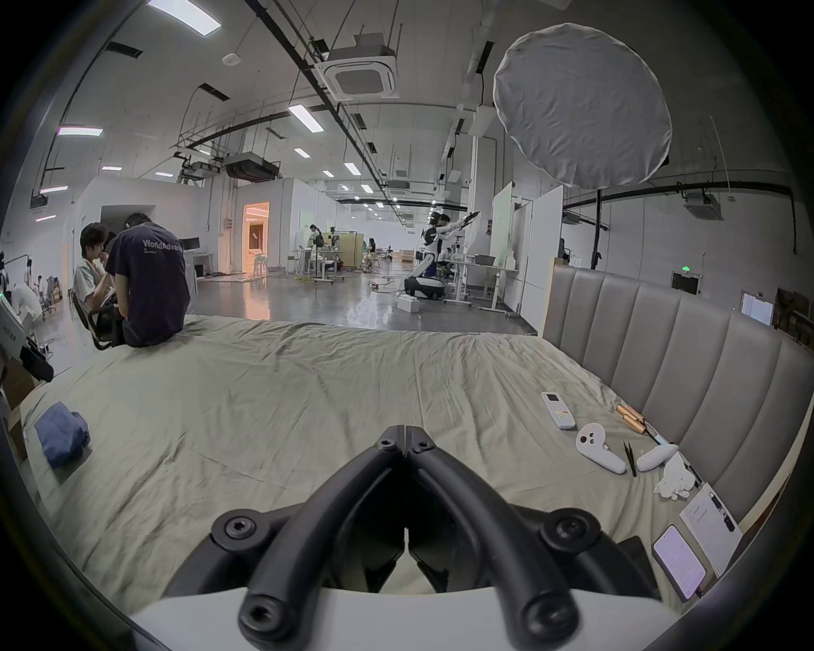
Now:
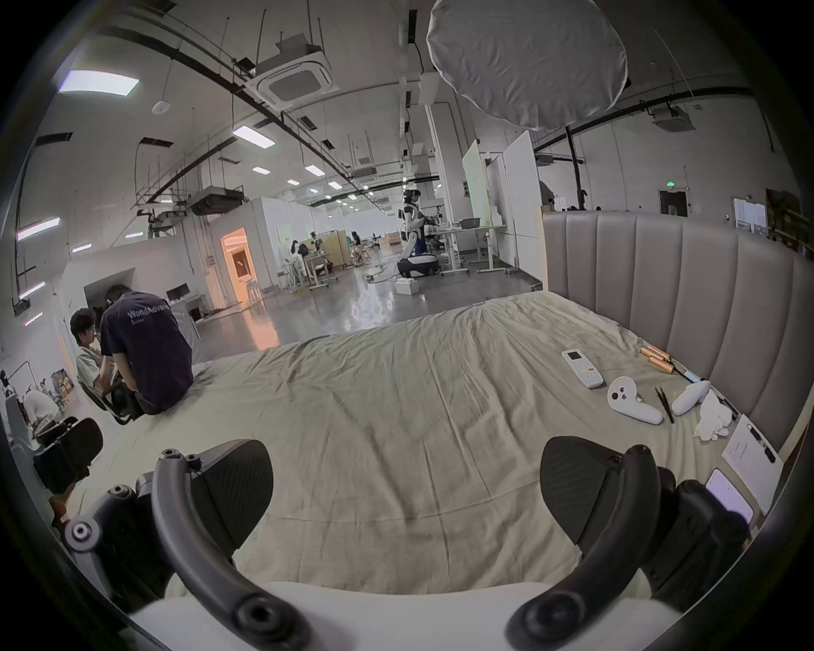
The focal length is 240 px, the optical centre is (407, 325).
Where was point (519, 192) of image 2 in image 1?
[538, 242]
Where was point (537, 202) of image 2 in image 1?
[553, 255]
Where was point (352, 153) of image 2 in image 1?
[392, 162]
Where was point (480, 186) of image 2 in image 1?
[503, 227]
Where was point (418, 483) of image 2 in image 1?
hidden
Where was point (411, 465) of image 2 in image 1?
hidden
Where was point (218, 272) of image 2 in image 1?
[231, 237]
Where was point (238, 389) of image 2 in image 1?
[225, 347]
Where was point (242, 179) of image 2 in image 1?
[281, 155]
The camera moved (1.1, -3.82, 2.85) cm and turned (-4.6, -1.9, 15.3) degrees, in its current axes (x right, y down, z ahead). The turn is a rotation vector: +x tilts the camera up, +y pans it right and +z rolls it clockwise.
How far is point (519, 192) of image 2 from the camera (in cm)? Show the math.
In image 1: (538, 242)
Lens distortion: too large to triangulate
Estimated depth ≈ 249.4 cm
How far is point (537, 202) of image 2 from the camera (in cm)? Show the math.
In image 1: (553, 255)
Lens distortion: too large to triangulate
Estimated depth ≈ 209.4 cm
